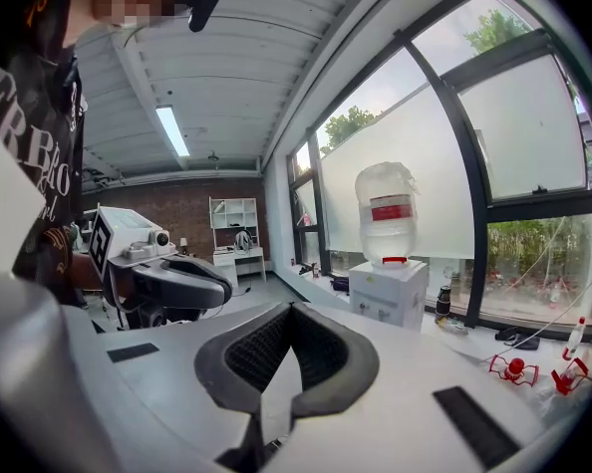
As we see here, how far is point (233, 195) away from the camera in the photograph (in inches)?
133.77

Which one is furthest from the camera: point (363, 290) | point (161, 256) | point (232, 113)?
point (232, 113)

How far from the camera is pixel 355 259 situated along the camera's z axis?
1668 millimetres

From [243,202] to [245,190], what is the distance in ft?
1.231

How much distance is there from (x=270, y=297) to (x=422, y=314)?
2.132 meters

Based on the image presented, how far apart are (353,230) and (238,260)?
271.1 cm

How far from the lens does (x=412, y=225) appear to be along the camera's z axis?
564 millimetres

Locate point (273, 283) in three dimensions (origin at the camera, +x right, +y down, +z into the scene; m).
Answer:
(-0.453, 0.958, 2.989)

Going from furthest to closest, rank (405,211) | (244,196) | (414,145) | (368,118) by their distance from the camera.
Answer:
1. (244,196)
2. (368,118)
3. (414,145)
4. (405,211)

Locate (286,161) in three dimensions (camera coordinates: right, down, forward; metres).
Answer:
(-0.187, -1.523, 2.869)

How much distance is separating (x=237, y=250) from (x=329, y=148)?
249.0 cm

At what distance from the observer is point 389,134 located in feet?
3.372

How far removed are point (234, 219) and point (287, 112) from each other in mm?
2403

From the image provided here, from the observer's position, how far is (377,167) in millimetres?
599

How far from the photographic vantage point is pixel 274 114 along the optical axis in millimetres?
1973

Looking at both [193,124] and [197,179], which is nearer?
[193,124]

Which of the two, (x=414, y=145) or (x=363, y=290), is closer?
(x=363, y=290)

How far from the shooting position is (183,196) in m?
2.976

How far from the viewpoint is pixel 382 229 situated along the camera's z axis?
610mm

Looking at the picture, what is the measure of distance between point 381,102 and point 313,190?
1.388m

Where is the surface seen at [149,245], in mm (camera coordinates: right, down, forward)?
(-183, 13, 144)

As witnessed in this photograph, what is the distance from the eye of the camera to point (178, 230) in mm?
2969

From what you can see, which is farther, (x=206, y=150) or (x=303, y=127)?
(x=206, y=150)
